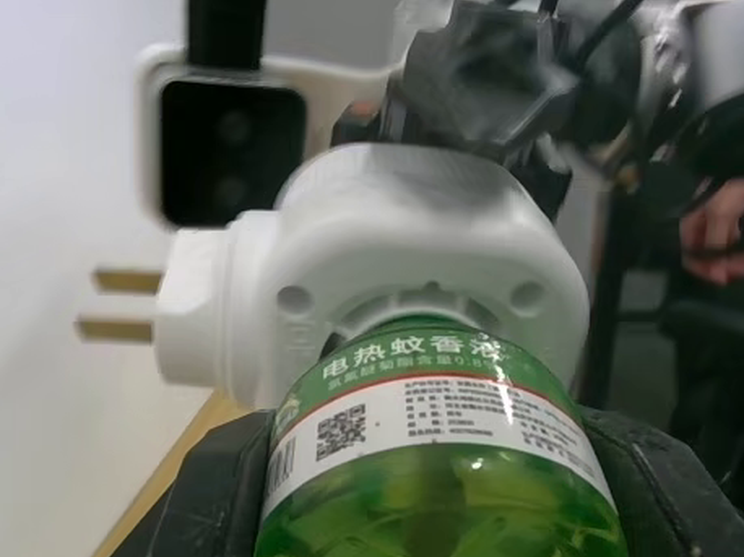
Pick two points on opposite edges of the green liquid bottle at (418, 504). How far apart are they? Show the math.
Actual size ≈ 3.7 cm
Endpoints: (265, 504), (613, 504)
Size in the image = 613 - 265 = 348 px
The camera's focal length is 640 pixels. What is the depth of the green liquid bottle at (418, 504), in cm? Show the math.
Depth = focal length · actual size / size in the image = 640 · 3.7 / 348 = 6.8 cm
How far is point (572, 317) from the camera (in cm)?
10.5
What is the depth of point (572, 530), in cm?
6.8
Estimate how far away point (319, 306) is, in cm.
10.1
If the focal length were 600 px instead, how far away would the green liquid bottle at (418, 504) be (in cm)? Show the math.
Depth = focal length · actual size / size in the image = 600 · 3.7 / 348 = 6.4 cm
